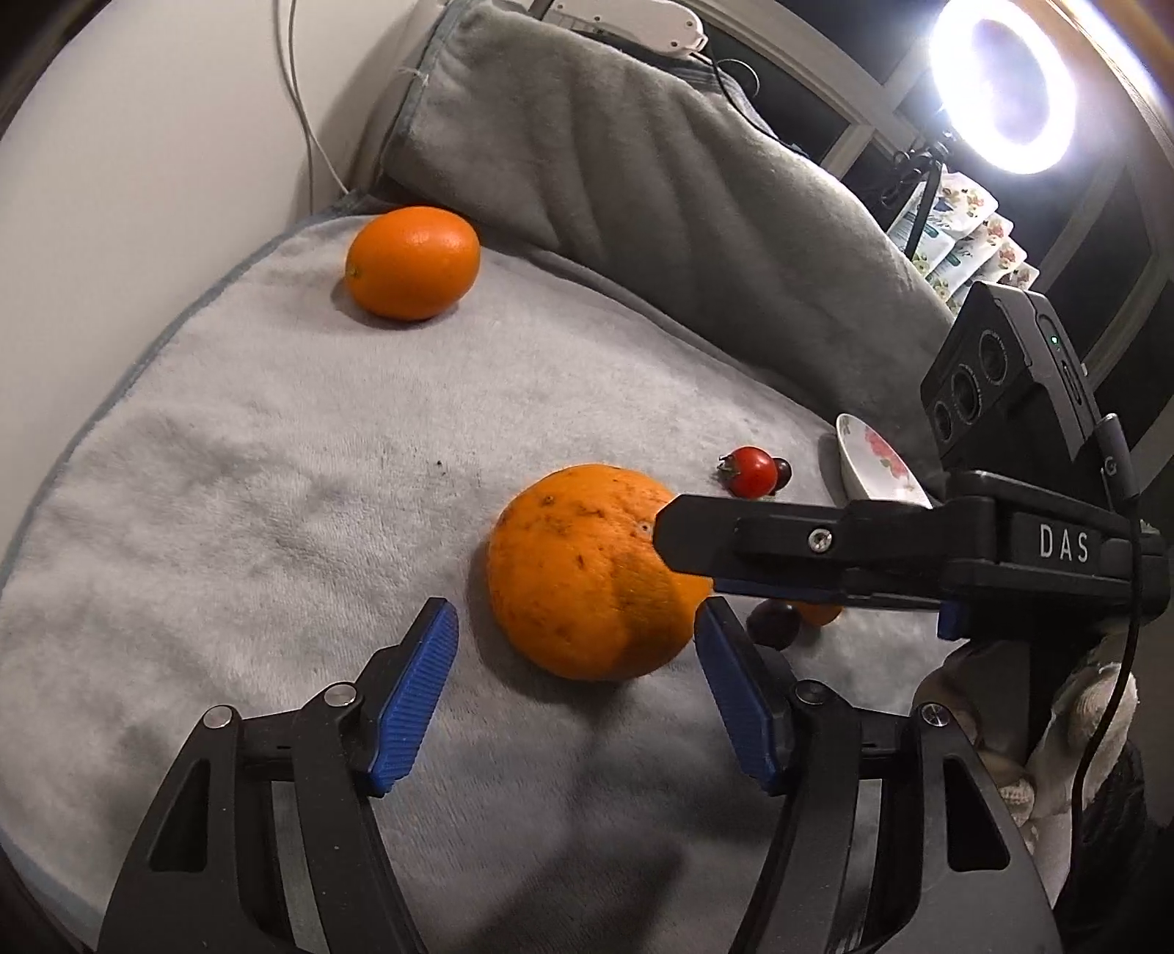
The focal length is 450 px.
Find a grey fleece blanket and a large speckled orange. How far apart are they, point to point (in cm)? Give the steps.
Grey fleece blanket: at (280, 470), depth ≈ 13.5 cm
Large speckled orange: at (596, 572), depth ≈ 11.7 cm
Offset in the image plane ≈ 11.4 cm
Depth offset = 13.5 - 11.7 = 1.8 cm
Distance = sqrt(offset in the image plane^2 + depth offset^2) = sqrt(11.4^2 + 1.8^2) = 11.5 cm
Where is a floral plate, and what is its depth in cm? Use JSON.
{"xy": [872, 470], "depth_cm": 39.1}
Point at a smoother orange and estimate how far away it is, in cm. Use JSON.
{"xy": [412, 262], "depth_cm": 18.9}
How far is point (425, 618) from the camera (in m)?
0.10
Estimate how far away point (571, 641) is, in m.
0.12
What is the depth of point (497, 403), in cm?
21.1
